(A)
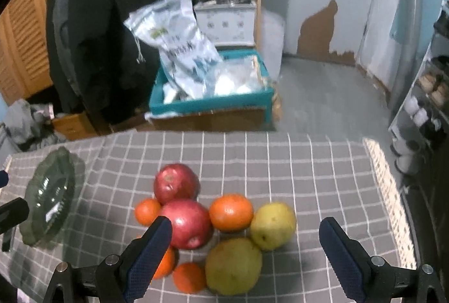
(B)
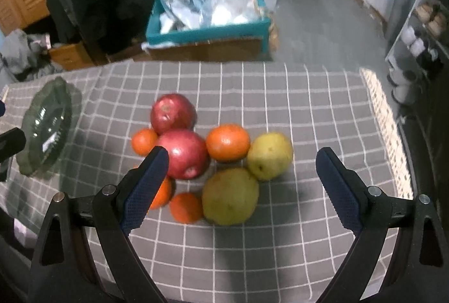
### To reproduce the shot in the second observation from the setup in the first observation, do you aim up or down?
Down

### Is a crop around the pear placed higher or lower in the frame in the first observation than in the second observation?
Lower

